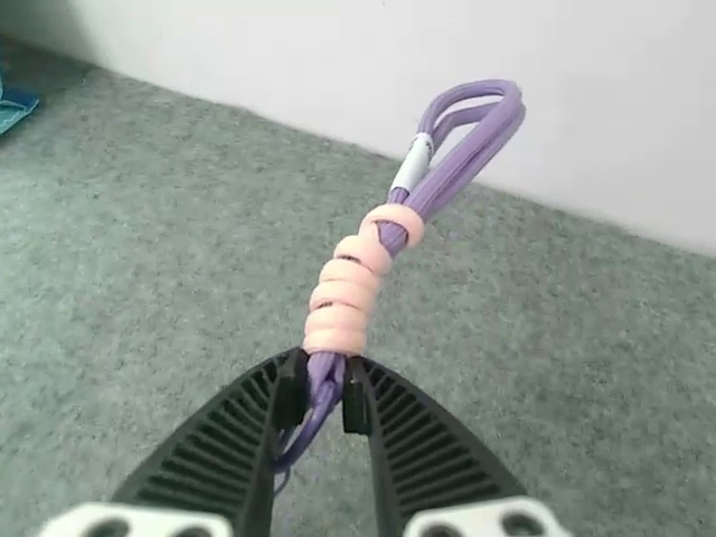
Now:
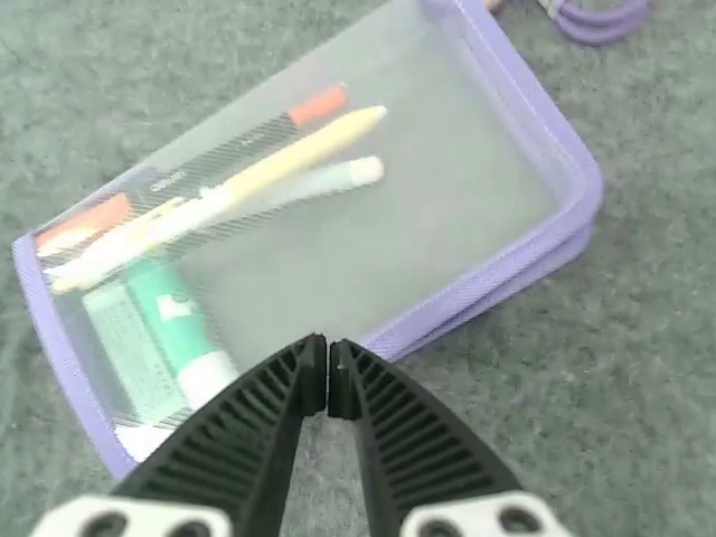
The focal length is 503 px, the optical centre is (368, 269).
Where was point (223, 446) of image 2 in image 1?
on the gripper
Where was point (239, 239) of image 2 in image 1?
out of view
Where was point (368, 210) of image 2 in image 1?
out of view
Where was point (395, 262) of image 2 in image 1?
out of view
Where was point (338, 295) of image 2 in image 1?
out of view
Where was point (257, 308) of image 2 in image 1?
out of view
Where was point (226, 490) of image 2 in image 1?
on the gripper
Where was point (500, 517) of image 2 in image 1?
on the gripper
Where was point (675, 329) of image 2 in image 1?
out of view
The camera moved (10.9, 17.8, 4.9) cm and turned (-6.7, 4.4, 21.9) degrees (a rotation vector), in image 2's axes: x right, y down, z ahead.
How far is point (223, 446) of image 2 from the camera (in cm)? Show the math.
In image 1: it moves with the camera, so can't triangulate
Depth by eye ≈ 9.1 cm
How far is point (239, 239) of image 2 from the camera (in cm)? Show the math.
In image 1: out of view, so can't triangulate
Depth by eye ≈ 22.2 cm
